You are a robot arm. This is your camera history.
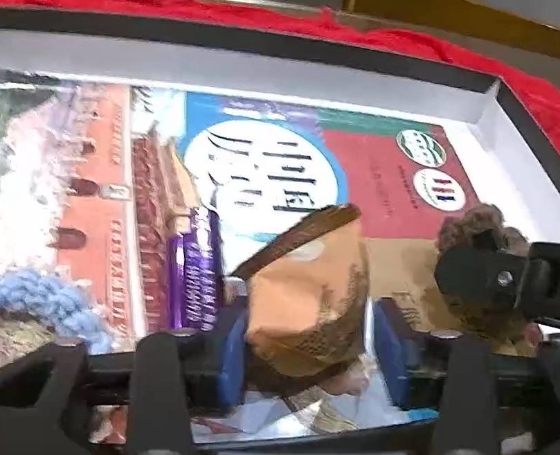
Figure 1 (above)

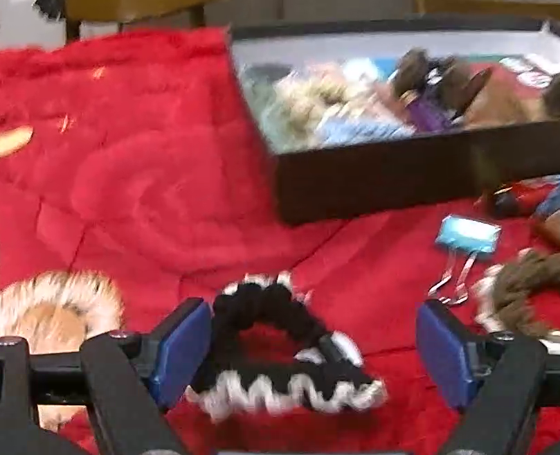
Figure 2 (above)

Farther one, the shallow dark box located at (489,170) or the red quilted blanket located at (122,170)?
The red quilted blanket

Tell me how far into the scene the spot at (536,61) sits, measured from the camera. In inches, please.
16.9 in

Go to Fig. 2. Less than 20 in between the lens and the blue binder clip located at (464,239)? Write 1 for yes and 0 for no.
1

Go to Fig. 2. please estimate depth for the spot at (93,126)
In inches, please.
13.7 in

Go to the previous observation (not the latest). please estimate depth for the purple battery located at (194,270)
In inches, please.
7.5 in

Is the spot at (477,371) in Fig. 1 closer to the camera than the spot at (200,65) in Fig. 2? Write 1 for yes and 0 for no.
1

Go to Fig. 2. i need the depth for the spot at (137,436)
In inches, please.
2.7 in

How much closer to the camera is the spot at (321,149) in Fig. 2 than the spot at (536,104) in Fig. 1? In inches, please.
6.3 in

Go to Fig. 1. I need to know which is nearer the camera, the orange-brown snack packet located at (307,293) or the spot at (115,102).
The orange-brown snack packet located at (307,293)

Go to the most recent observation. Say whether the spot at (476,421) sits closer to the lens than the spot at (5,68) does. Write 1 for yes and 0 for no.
1

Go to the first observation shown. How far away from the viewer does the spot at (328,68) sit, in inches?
11.5 in

